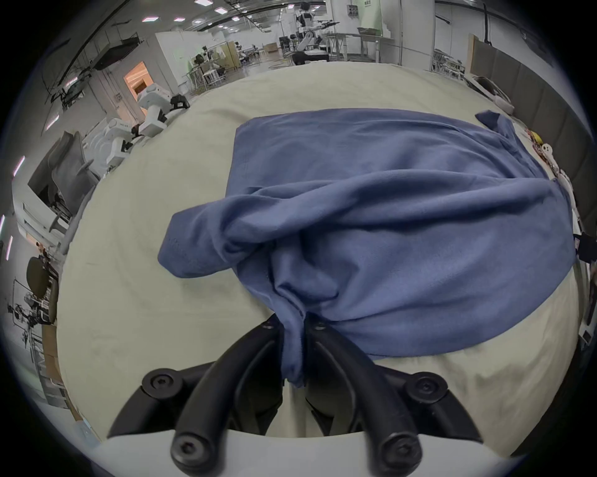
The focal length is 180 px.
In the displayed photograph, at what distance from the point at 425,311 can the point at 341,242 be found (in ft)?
0.230

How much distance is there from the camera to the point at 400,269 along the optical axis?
0.311 feet

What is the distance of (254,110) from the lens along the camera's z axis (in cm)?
24.0

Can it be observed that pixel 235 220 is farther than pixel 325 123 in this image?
No

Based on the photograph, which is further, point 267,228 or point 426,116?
point 426,116

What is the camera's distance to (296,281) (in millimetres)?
99

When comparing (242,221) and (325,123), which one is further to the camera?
(325,123)

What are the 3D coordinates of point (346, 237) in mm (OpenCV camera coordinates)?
(30, -1, 108)

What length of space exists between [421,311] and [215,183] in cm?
19.9

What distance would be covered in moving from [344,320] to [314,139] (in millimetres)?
159

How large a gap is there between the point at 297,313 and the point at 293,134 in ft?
0.545

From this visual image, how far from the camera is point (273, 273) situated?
105 millimetres

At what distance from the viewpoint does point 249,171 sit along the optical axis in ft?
0.489

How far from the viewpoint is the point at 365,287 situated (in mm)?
95

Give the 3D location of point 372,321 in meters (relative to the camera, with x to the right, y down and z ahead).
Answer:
(0.044, 0.048, 0.091)

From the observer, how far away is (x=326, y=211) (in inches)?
4.03

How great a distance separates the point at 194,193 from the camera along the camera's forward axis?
0.157 m

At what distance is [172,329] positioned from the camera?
9.7 centimetres

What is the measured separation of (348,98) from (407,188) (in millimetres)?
223

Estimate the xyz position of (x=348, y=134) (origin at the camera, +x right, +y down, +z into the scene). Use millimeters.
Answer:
(51, -107, 155)

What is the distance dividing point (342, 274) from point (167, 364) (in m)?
0.144
